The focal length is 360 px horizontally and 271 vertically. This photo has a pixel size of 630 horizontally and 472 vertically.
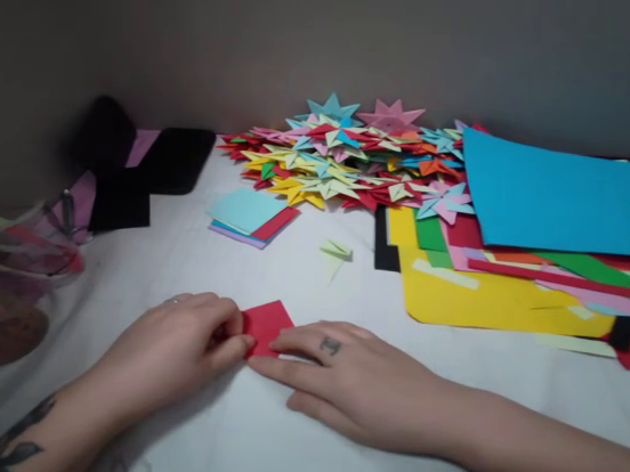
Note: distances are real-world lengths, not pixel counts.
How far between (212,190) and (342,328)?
264 mm

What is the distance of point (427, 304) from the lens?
344 mm

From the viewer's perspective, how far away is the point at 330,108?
47.0 cm

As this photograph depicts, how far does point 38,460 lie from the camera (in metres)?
0.180

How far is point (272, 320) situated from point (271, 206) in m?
0.171

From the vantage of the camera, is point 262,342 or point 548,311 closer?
point 262,342

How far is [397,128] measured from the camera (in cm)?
49.7

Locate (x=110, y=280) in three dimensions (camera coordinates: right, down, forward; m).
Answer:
(-0.196, 0.057, 0.332)

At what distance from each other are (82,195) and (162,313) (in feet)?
0.838

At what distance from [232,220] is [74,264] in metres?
0.164

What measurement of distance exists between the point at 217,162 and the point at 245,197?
100 millimetres

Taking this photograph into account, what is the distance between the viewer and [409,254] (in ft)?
1.245

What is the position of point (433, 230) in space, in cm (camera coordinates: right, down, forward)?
(12.9, -0.9, 40.9)

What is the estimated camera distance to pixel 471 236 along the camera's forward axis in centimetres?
40.3

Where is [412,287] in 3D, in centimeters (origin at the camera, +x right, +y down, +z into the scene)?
(9.2, 6.6, 35.6)

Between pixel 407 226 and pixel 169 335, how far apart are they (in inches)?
11.25

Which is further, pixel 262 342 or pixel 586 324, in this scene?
pixel 586 324

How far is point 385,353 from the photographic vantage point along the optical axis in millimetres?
274

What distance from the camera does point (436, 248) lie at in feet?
1.275

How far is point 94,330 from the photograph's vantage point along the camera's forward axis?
0.290 metres
